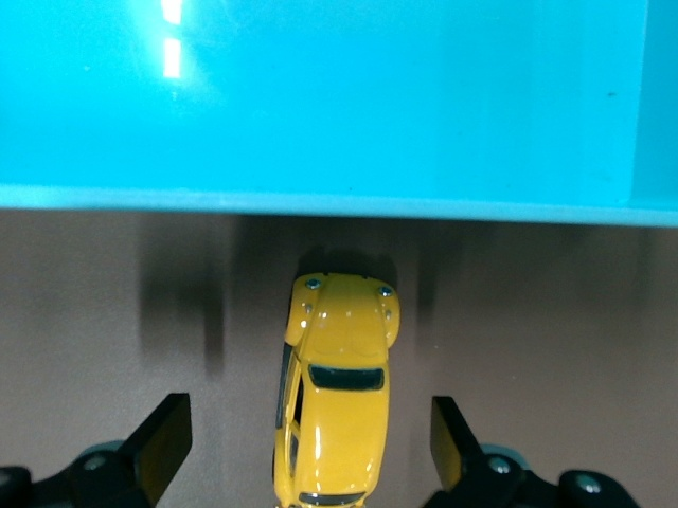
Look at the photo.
The turquoise plastic bin at (x=319, y=106) lies at roughly 18.3 cm from the camera.
The estimated depth of the spot at pixel (x=512, y=133) from the camera is 20.1 cm.
Of the two, the spot at pixel (x=442, y=126) and the small yellow beetle car at (x=334, y=397), the farther is the spot at pixel (x=442, y=126).
In this image, the depth of the spot at pixel (x=440, y=249) is roughly 19.9 cm.
Looking through the camera, the spot at pixel (x=339, y=211) is about 17.7 cm away.
Relative to the camera, the spot at pixel (x=48, y=348) sits at a depth of 17.0 cm.
When the spot at pixel (x=183, y=21) and the spot at pixel (x=522, y=323) are compared by distance to the camera, the closer is the spot at pixel (x=183, y=21).
Measured in 3D, the distance from the small yellow beetle car at (x=334, y=397) to the turquoise plastic bin at (x=319, y=106) is 12.5 cm.
